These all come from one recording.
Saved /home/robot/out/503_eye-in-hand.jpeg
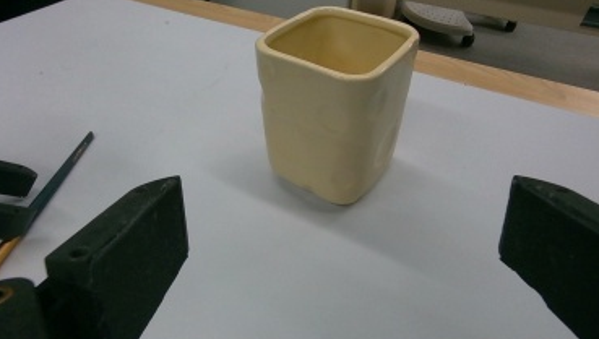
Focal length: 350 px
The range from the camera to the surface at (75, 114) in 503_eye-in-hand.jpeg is 35 cm.
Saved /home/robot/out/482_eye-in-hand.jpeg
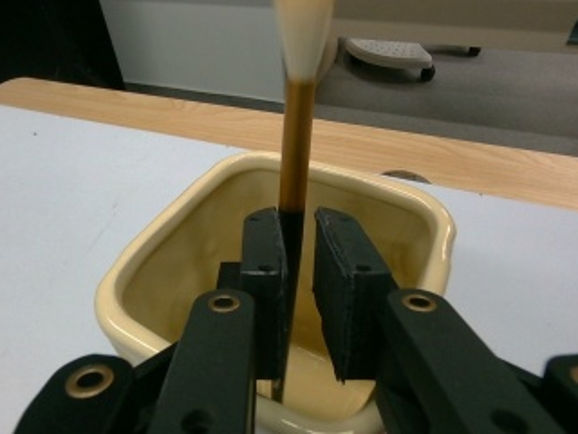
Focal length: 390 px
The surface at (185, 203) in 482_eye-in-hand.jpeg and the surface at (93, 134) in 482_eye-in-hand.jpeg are 30 cm apart.
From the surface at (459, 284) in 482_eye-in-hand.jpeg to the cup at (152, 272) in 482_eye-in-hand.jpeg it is 18 cm.
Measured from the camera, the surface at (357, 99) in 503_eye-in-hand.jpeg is 19 cm away.
